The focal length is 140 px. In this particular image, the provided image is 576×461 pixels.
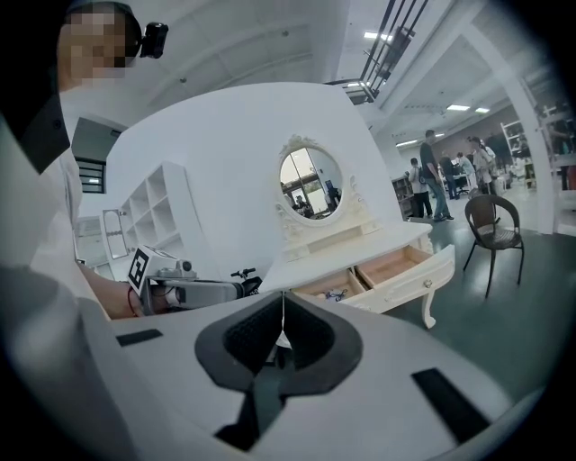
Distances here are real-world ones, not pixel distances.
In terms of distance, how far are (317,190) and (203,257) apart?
3.581ft

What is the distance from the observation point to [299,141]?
0.909 metres

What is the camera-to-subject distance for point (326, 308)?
0.080m

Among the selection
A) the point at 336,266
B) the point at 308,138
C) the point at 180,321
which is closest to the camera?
the point at 180,321

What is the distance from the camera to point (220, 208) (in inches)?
43.20

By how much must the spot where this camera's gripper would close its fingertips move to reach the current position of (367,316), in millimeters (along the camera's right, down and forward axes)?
(54, -1, -42)

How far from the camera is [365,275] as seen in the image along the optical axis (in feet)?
1.700

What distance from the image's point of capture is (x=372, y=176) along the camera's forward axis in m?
0.908

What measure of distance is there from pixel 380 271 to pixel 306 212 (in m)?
0.631

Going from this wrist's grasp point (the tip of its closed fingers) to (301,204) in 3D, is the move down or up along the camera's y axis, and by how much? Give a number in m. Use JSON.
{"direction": "up", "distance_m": 0.226}

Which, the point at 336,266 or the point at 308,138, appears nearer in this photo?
the point at 336,266

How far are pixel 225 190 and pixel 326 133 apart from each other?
946 millimetres

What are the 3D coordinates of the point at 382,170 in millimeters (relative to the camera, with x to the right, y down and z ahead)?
(760, -449, 894)

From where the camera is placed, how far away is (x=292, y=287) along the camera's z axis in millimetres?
618

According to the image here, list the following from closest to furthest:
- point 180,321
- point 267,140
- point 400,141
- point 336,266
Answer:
1. point 180,321
2. point 336,266
3. point 267,140
4. point 400,141

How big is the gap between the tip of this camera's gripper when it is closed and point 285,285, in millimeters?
566

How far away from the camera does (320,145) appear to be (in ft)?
2.959

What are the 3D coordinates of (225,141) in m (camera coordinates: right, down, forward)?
(-0.545, -0.764, 1.034)

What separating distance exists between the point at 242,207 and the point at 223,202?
18.8 centimetres

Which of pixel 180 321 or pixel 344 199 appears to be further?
pixel 344 199

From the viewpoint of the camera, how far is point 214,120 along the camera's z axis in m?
1.025

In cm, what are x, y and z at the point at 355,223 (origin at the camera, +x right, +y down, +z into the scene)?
(46.7, -2.5, 86.8)

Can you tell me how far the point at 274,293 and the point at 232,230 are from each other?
1.089m

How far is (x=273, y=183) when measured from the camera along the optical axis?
99.5cm

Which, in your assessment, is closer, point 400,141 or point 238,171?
point 238,171

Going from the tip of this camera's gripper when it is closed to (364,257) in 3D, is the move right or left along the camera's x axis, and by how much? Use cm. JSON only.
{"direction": "right", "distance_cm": 37.4}

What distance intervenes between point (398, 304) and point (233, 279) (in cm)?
117.0
